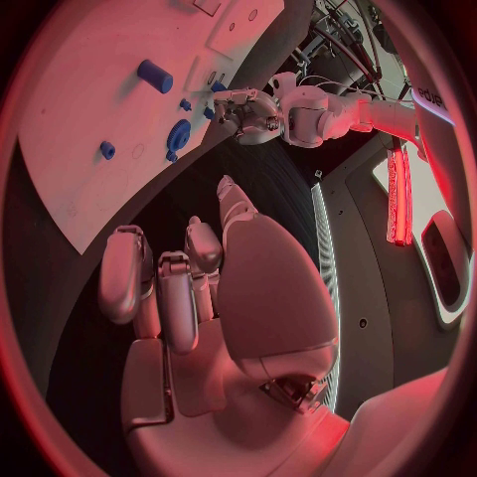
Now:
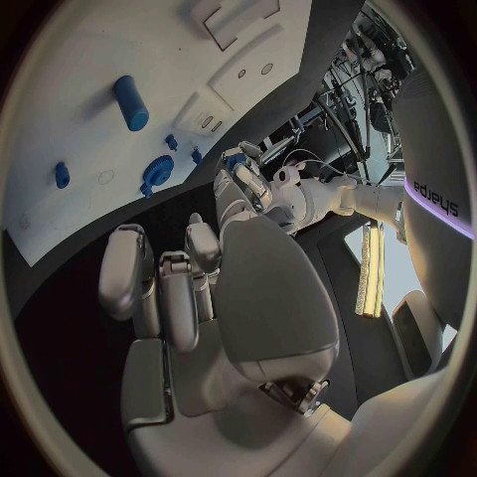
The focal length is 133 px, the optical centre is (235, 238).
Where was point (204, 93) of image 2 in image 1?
[204, 54]
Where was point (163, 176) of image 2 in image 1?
[184, 138]
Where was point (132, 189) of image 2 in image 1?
[160, 158]
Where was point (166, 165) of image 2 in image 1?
[184, 127]
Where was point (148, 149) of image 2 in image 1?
[167, 117]
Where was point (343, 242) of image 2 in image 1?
[370, 175]
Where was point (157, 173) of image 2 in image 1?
[178, 137]
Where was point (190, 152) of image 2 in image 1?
[202, 110]
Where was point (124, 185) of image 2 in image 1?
[152, 155]
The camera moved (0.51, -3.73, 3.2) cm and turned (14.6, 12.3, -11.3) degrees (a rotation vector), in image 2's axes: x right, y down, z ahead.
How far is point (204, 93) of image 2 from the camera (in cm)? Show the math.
Match in image 1: (204, 54)
Lens distortion: too large to triangulate
Depth ≈ 13.5 cm
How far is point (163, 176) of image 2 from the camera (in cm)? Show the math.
Match in image 1: (184, 138)
Lens distortion: too large to triangulate
Depth ≈ 21.6 cm
